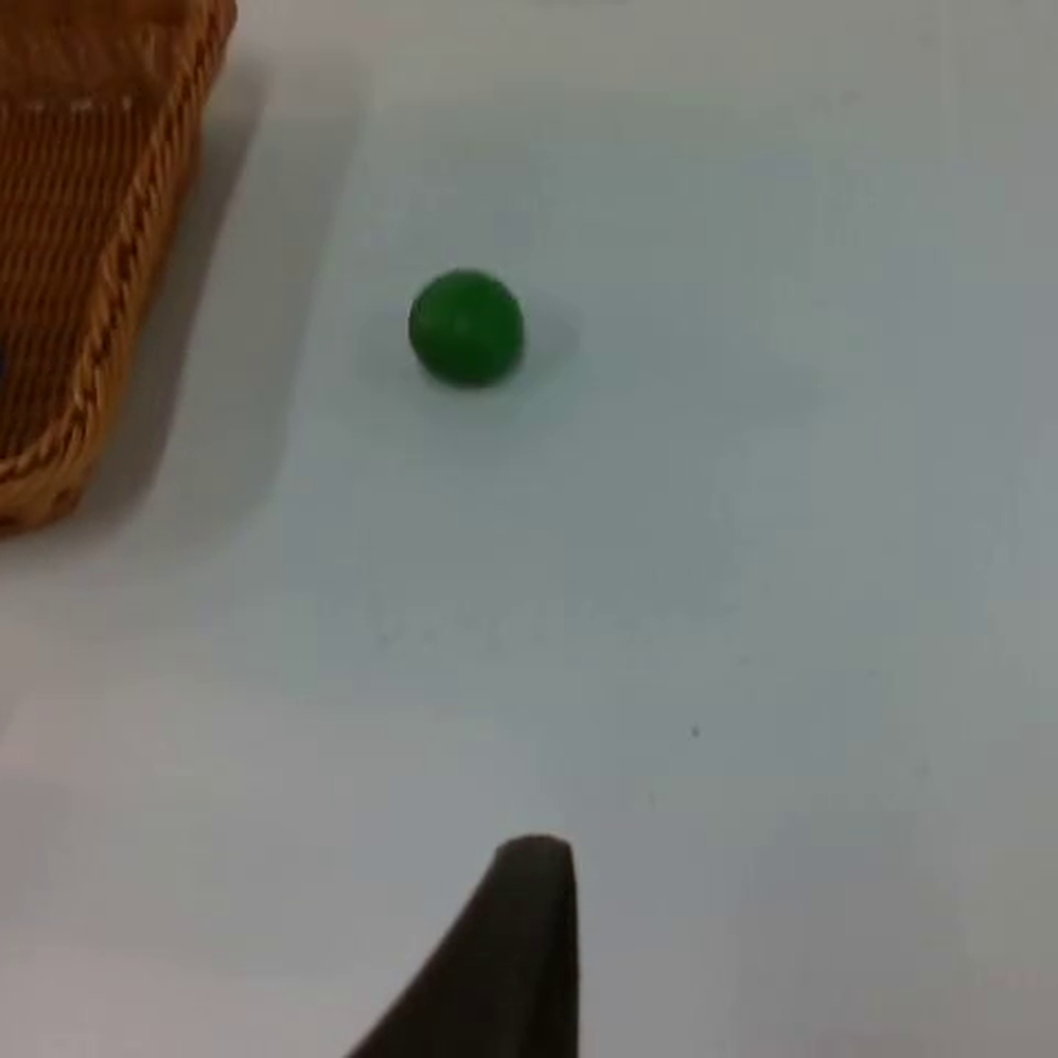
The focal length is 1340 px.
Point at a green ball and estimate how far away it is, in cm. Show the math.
Location: (466, 318)
Edges: (408, 327), (523, 327)
Size in pixels = 523 - 408 = 115 px
True size ≈ 4.3 cm
Depth = focal length * true size / size in pixels = 1340 * 4.3 / 115 = 50.1 cm
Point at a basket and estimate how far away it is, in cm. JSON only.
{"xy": [65, 100], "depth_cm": 62.3}
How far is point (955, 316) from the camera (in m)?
0.543
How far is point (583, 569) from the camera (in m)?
0.478
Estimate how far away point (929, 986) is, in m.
0.388
